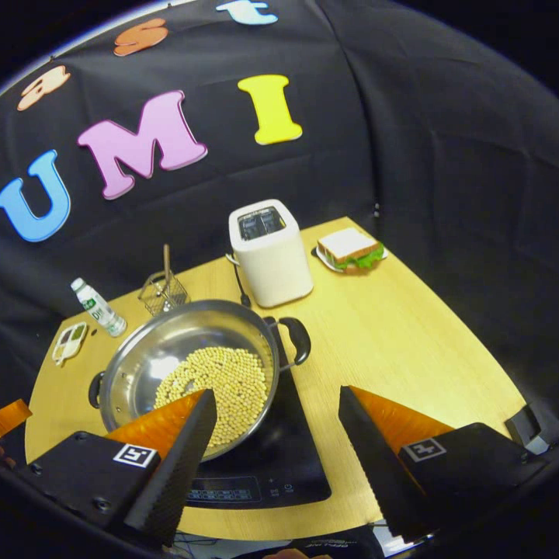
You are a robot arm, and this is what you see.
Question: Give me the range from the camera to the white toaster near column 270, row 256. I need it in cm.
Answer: 42 centimetres

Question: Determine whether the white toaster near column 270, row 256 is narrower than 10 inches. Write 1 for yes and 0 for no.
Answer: 1

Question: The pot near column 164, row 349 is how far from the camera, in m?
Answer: 0.38 metres

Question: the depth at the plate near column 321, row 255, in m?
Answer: 0.58 metres

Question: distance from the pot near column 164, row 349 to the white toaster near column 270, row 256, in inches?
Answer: 10 inches

